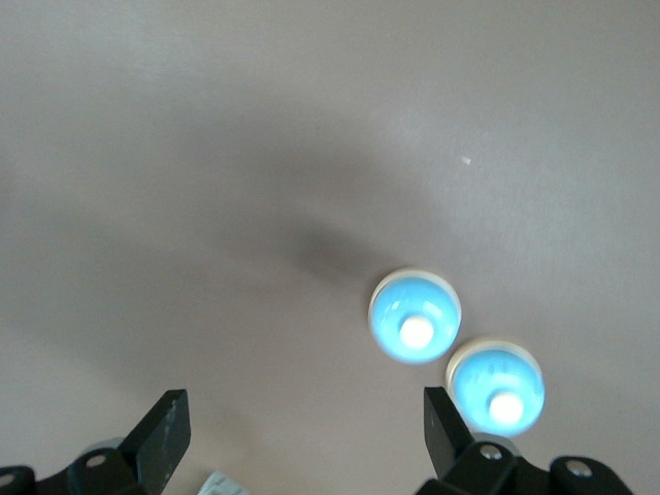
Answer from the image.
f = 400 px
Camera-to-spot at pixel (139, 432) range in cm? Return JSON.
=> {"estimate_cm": 11.7}
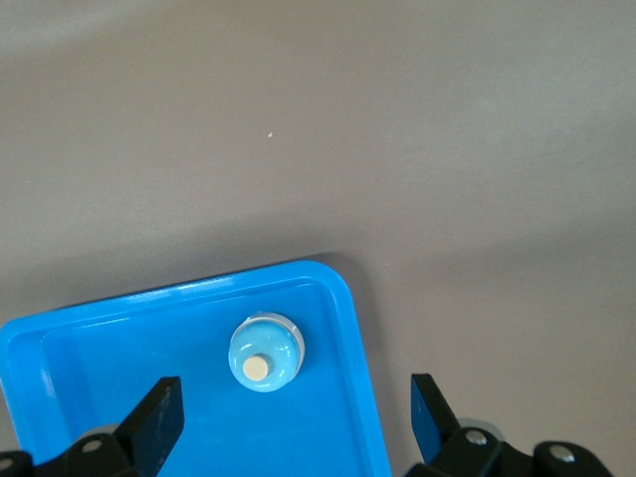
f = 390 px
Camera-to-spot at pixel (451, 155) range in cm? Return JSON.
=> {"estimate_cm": 30.5}
